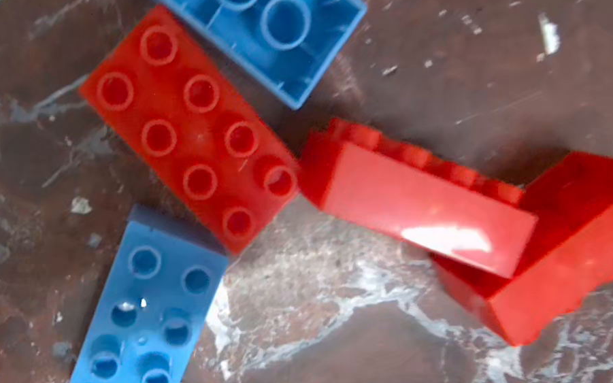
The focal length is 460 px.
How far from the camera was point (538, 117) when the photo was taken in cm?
17.7

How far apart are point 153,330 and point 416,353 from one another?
10.2 centimetres

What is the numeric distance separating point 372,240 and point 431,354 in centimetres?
5.1

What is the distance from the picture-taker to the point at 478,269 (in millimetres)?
159

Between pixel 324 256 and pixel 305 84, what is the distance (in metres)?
0.06

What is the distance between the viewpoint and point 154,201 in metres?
0.14

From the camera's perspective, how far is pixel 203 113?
0.406 feet

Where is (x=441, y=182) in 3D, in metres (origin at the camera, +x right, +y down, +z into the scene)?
(0.035, -0.003, 0.134)

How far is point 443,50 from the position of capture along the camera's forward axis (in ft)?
0.53

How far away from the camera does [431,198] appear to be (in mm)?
135

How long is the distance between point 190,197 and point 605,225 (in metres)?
0.12

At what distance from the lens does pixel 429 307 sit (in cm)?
18.3

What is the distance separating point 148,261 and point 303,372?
0.08 meters

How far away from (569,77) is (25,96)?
0.18 meters

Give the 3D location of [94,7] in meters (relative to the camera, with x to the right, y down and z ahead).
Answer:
(-0.064, -0.052, 0.126)

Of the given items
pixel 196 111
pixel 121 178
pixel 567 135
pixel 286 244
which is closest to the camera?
pixel 196 111

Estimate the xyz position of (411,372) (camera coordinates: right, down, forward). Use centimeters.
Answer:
(3.7, 6.4, 18.7)

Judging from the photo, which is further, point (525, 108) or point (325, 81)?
point (525, 108)

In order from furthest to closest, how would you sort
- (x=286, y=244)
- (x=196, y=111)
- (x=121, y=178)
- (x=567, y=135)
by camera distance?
(x=567, y=135), (x=286, y=244), (x=121, y=178), (x=196, y=111)

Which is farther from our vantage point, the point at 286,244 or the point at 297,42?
the point at 286,244

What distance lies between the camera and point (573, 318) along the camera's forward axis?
0.20 meters

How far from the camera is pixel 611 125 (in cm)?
18.7
